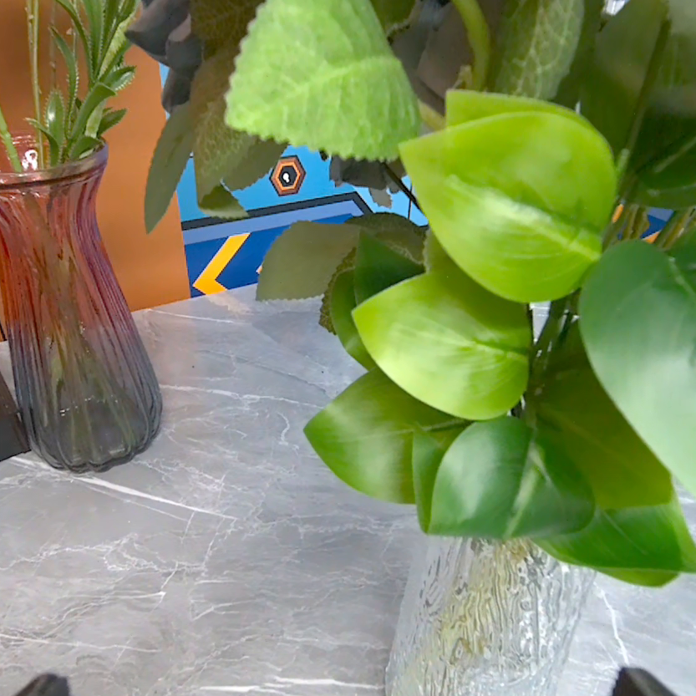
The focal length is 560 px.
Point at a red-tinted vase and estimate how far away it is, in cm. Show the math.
Location: (80, 363)
Edge pixels: (24, 172), (126, 459)
Size in the image = √((126 − 24)² + (459 − 172)²) = 305 px
Physical size ≈ 20.5 cm
Depth = focal length × physical size / size in the image = 560 × 20.5 / 305 = 37.6 cm
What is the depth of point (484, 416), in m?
0.13
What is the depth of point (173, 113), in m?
0.19
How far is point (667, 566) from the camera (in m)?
0.15
